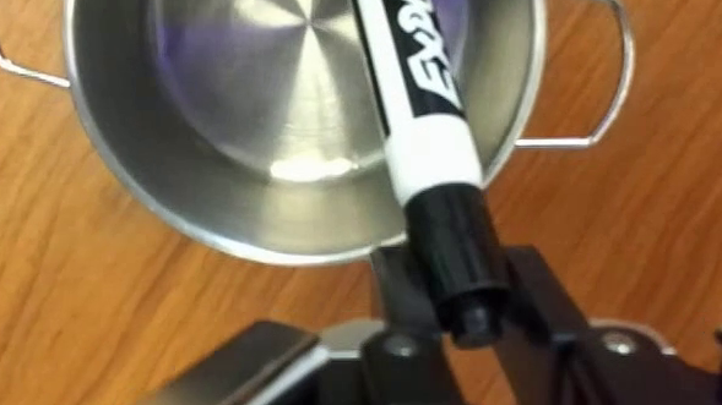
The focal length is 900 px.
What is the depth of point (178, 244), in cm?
26.1
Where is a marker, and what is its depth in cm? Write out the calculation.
Pixel: (429, 144)
Edge pixels: (376, 107), (459, 87)
Size in pixels = sqrt((459 - 376)^2 + (107 - 87)^2) = 85 px
True size ≈ 1.6 cm
Distance = focal length * true size / size in pixels = 900 * 1.6 / 85 = 16.9 cm
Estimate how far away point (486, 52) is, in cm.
20.2
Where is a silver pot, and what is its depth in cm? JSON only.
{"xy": [217, 67], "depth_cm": 22.9}
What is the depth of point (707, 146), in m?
0.247
